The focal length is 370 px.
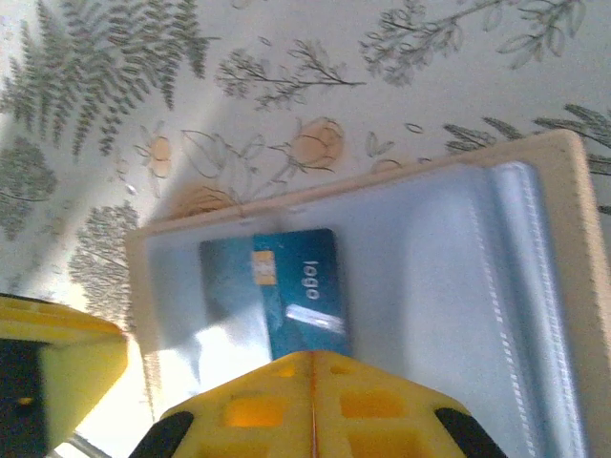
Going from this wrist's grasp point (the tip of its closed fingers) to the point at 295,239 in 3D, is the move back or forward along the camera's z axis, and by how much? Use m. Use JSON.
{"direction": "forward", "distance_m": 0.024}

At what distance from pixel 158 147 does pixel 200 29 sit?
1.99 inches

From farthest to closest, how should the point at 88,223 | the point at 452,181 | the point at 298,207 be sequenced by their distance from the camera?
the point at 88,223, the point at 298,207, the point at 452,181

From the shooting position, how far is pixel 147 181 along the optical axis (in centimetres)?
16.1

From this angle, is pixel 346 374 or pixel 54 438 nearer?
pixel 346 374

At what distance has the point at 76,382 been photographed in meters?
0.12

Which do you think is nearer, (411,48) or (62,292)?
(411,48)

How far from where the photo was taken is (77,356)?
0.409 ft

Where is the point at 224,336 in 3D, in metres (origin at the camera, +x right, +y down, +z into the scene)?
(-0.030, 0.039, 0.134)

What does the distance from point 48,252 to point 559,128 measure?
22.9 cm

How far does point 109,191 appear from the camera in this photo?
17.2cm

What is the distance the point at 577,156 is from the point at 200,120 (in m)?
0.12

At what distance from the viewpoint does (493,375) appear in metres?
0.10

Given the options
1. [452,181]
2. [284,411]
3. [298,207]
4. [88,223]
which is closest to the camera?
[284,411]

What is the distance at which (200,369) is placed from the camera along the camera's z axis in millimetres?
142

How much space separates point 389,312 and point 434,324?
0.042 ft

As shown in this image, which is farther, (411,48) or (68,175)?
(68,175)

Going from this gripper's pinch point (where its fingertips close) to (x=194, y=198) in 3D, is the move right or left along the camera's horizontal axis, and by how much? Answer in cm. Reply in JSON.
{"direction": "left", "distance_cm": 4.7}

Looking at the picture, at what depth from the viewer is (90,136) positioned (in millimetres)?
177

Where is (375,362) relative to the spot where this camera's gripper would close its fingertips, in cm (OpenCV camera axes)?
(1.9, 0.4, 1.8)

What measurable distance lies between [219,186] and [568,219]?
11.3 cm

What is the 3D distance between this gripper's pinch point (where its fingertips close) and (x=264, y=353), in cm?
3.6

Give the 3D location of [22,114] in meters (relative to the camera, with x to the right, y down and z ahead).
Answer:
(-0.158, -0.063, 0.203)

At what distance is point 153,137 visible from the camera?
159mm

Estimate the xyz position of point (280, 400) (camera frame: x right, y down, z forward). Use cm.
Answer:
(-0.5, 3.3, 7.0)

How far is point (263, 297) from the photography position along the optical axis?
123mm
